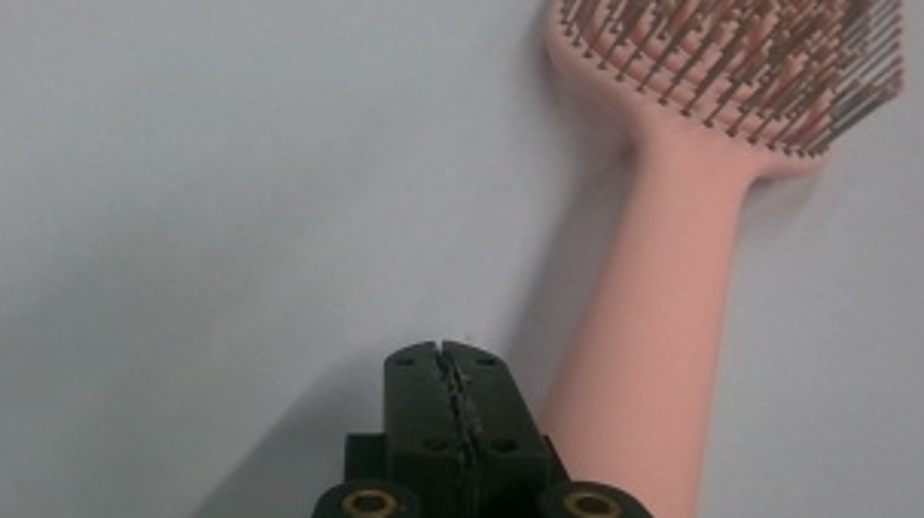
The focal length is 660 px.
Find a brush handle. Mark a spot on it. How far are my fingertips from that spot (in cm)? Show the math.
Where the fingertips would meet: at (437, 400), depth ≈ 11.4 cm
Brush handle: at (626, 409), depth ≈ 9.6 cm
Forward = object depth - fingertip depth = 9.6 - 11.4 = -1.8 cm
Right of the fingertips ≈ 2.6 cm
Down from the fingertips ≈ 0.0 cm
Distance = √(forward² + right² + down²) = √((-1.8)² + 2.6² + 0.0²) = 3.2 cm
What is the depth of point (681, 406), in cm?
9.7
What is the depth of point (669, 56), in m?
0.134
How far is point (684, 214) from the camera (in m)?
0.113
